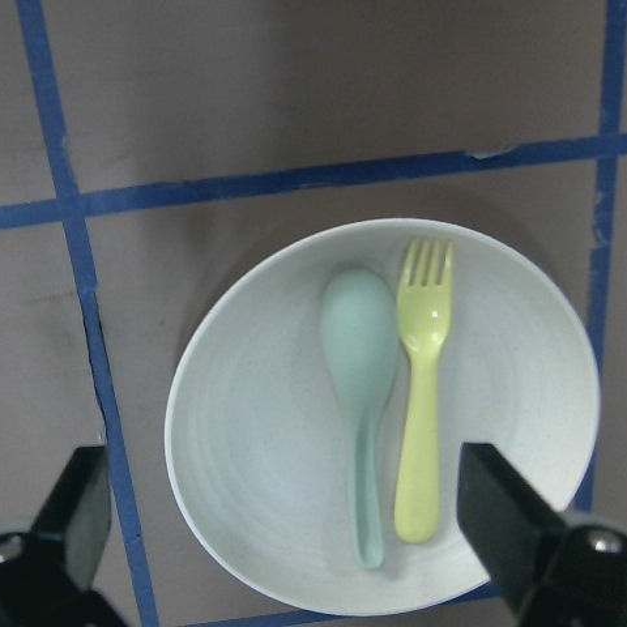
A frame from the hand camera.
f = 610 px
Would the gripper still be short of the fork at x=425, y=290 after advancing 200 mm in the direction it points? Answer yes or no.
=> no
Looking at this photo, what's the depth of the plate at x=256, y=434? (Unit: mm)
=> 292
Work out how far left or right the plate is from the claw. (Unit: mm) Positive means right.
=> -6
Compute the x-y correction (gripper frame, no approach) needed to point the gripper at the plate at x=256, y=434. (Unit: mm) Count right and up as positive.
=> (-6, -47)
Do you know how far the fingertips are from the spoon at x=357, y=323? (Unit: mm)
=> 116
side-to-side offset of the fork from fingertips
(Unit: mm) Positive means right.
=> 67
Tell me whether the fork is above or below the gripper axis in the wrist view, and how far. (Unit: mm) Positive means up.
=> 25
